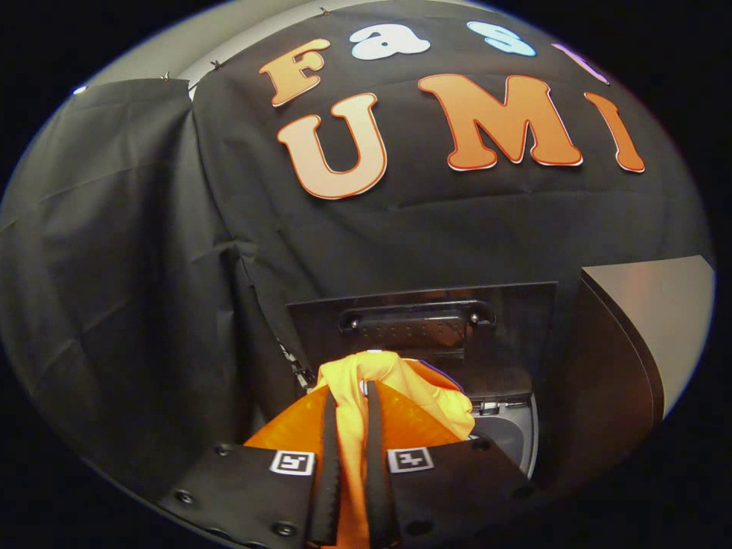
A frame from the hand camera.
the spot at pixel [387, 162] camera distance = 62.2 centimetres
the spot at pixel [141, 295] depth estimate = 51.6 centimetres
the spot at pixel [241, 195] distance to camera = 79.3 centimetres
